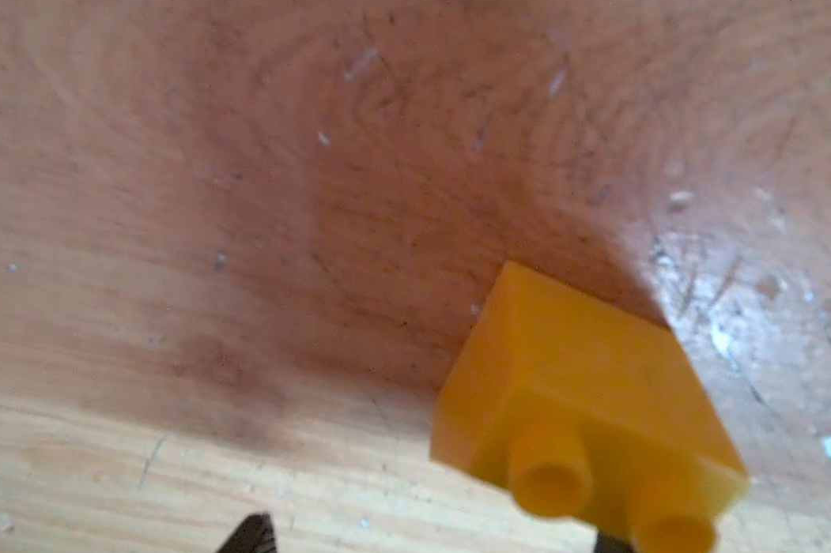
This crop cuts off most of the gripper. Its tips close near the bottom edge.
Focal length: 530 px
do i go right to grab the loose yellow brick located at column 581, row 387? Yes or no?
Yes

